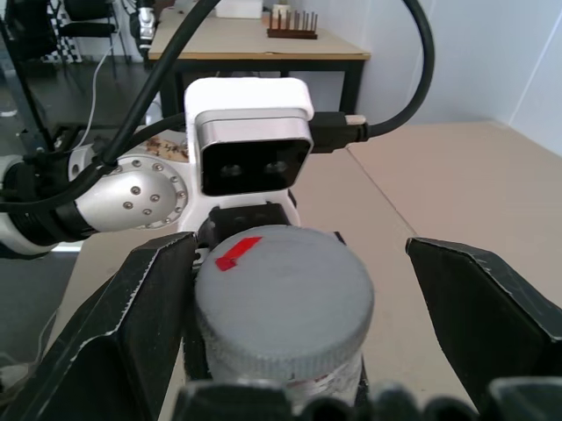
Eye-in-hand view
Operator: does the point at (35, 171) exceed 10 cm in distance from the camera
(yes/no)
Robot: yes
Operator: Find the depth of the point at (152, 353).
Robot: Looks like 6.6 cm.
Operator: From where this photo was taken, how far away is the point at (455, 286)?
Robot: About 7.9 cm.
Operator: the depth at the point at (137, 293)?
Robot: Its depth is about 6.3 cm.
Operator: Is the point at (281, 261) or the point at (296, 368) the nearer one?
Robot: The point at (296, 368) is in front.
